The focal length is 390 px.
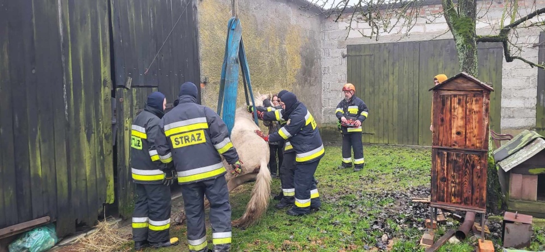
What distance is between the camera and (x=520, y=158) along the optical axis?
4.70 meters

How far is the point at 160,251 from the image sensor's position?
4430 millimetres

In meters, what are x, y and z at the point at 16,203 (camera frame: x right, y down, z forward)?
(-2.63, 0.80, 3.99)

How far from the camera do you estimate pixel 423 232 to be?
4.62 metres

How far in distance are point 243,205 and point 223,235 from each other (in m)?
1.82

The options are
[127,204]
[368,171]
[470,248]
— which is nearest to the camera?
[470,248]

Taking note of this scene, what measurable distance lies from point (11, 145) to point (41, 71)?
2.76 feet

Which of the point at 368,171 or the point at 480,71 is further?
the point at 480,71

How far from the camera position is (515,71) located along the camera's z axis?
10.0m

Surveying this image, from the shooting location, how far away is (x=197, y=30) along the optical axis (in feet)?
22.9

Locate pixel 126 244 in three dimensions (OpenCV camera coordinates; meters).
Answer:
(-1.76, 1.43, 4.67)

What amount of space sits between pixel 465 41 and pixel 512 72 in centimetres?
581

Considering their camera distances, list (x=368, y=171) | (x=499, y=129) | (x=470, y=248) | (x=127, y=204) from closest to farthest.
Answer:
(x=470, y=248)
(x=127, y=204)
(x=368, y=171)
(x=499, y=129)

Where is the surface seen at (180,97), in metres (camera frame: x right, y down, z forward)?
(-1.02, -0.31, 4.30)

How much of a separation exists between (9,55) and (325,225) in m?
4.08

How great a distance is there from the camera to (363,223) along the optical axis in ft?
16.5

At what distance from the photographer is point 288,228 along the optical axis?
4.99 m

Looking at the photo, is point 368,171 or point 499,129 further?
point 499,129

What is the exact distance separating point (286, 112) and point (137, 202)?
2367 millimetres

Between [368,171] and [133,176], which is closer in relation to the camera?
[133,176]

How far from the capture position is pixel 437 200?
447 cm

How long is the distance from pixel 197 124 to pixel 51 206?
6.26 ft

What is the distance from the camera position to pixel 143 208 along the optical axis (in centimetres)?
459
